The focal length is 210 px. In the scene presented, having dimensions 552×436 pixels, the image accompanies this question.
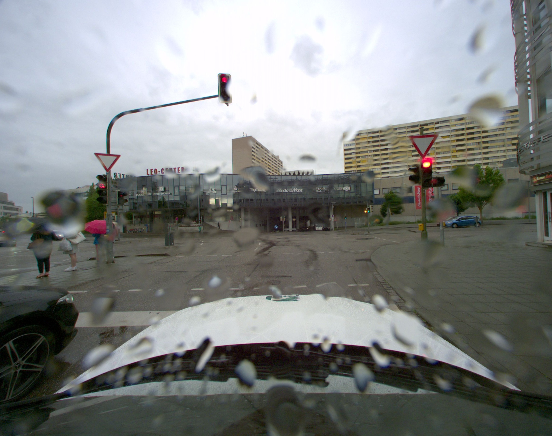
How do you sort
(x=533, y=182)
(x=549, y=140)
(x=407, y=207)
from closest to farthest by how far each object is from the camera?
(x=549, y=140)
(x=533, y=182)
(x=407, y=207)

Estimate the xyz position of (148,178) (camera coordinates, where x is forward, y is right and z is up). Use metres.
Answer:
(8.74, -5.58, 1.58)

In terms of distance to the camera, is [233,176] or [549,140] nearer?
[549,140]

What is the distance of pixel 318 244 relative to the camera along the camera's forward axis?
12.7 meters

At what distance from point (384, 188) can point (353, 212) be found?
955 cm

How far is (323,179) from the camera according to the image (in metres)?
47.4

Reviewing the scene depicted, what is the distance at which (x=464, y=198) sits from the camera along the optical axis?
34.1 meters

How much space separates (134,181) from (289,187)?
40151 millimetres

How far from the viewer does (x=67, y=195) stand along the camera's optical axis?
252ft

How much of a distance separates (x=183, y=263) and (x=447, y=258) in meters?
9.17

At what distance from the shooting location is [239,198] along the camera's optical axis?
44.3 meters

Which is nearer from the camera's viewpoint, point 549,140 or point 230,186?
point 549,140

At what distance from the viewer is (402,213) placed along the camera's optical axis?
50.0 m

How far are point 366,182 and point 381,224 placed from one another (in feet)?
32.9

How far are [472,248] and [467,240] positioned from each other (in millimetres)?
4247

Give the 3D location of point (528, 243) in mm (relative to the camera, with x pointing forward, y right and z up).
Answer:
(9101, 10968, -1145)

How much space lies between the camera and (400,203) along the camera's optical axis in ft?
165

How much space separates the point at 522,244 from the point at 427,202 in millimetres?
39505

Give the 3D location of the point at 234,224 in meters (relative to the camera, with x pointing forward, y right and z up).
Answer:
(48.89, -10.81, -1.74)

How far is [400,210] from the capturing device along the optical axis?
45105 millimetres

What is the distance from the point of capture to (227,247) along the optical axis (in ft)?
41.2

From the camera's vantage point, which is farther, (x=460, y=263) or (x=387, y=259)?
(x=387, y=259)

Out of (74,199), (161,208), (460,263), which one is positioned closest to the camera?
(460,263)
